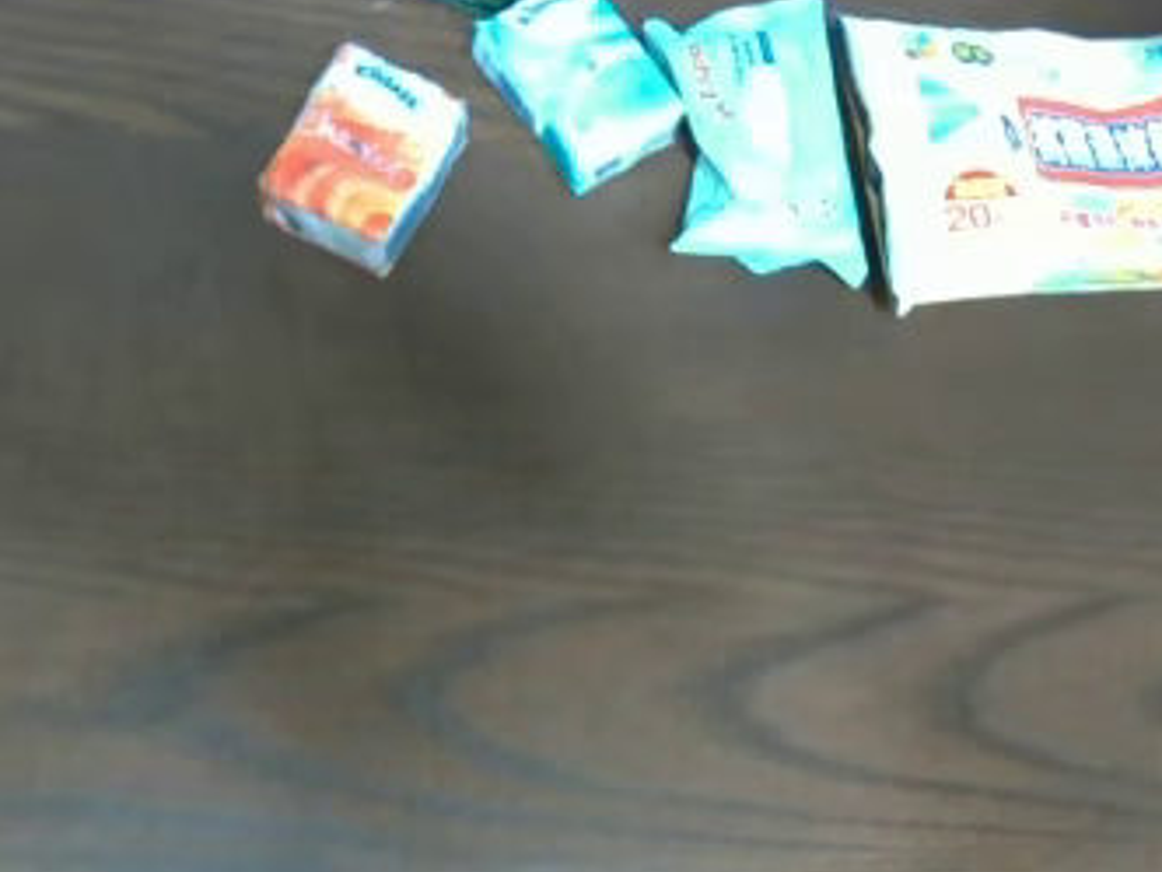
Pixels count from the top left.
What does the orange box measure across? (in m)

Approx. 0.057 m

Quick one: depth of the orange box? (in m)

Approx. 0.416 m

